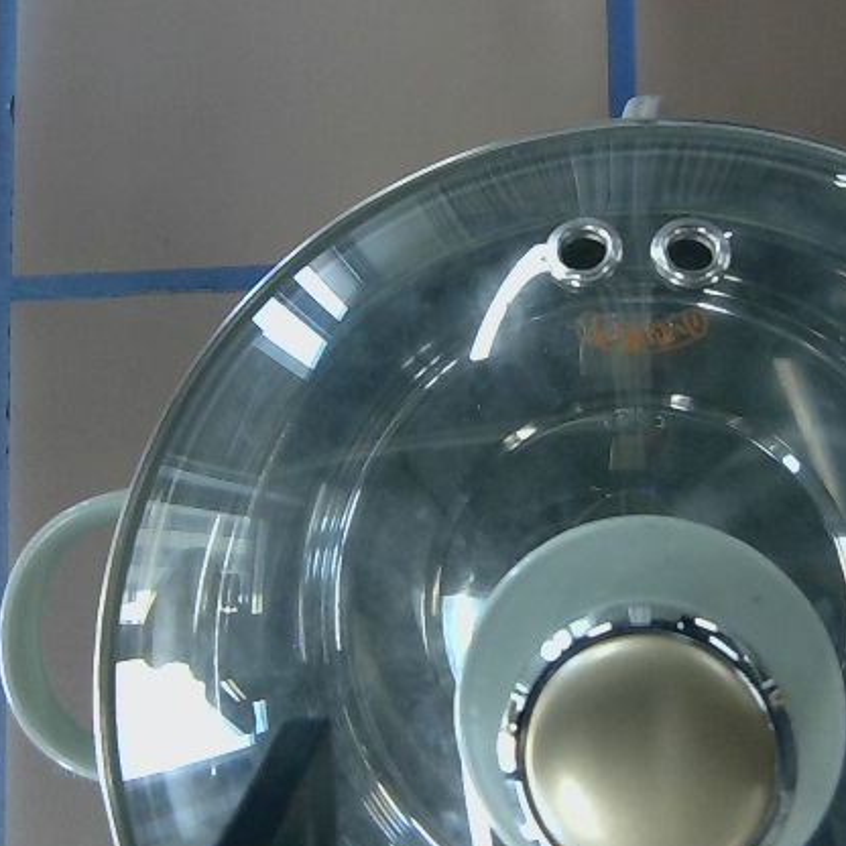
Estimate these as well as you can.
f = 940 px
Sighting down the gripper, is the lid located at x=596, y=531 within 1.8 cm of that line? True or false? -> False.
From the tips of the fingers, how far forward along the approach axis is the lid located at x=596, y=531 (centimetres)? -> ~0.8 cm.
